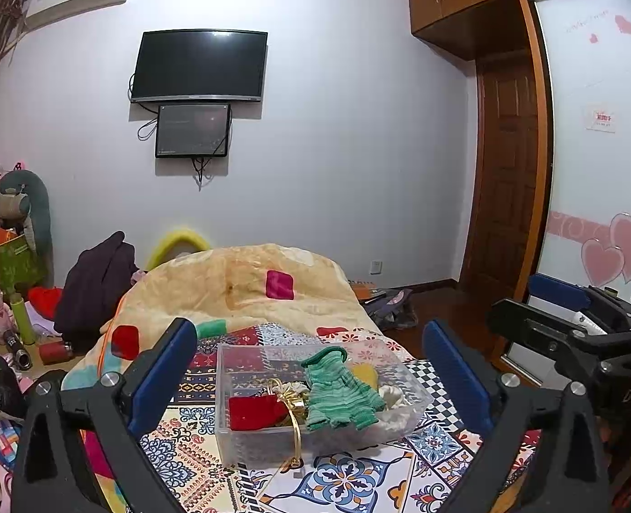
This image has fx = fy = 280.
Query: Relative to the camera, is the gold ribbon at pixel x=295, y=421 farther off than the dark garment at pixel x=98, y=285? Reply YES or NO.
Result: NO
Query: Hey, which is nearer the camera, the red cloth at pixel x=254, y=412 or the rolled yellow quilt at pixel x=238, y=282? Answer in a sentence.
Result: Between the rolled yellow quilt at pixel x=238, y=282 and the red cloth at pixel x=254, y=412, the nearer to the camera turns out to be the red cloth.
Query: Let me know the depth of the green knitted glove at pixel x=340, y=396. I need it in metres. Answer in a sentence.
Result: The green knitted glove at pixel x=340, y=396 is at a depth of 0.274m.
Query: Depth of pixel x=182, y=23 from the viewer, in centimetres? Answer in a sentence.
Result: Measured from the camera, pixel x=182, y=23 is 104.3cm away.
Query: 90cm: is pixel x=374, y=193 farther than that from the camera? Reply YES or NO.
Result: YES
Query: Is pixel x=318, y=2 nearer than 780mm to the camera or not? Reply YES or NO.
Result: NO
